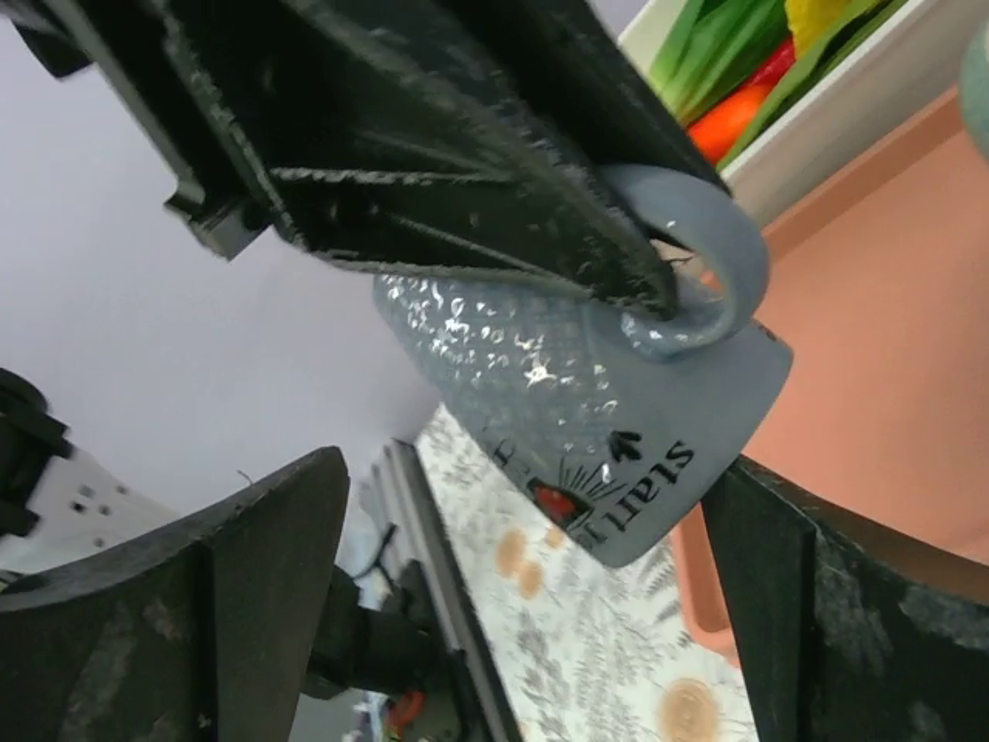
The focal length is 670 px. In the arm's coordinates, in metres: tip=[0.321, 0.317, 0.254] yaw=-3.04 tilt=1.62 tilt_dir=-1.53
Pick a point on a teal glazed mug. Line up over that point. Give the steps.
Teal glazed mug: pixel (612, 402)
Going straight down, the gripper lands at: (521, 460)
Offset right in the picture ≈ 0.029 m
Offset up in the picture ≈ -0.004 m
Picture right, in the arm's axes = (cos(yaw), sin(yaw)) = (cos(-3.04), sin(-3.04)) = (-0.995, -0.101)
Picture up, in the arm's axes = (-sin(yaw), cos(yaw)) = (0.101, -0.995)
Move = offset right * picture right + offset up * picture up = 0.029 * (-0.995, -0.101) + (-0.004) * (0.101, -0.995) = (-0.029, 0.001) m
New position = tip + move = (0.321, 0.317) + (-0.029, 0.001) = (0.292, 0.318) m
Length of the move = sqrt((-0.029)^2 + 0.001^2) = 0.029 m
Already lined up (within 0.02 m)? 0.029 >= 0.02, so no
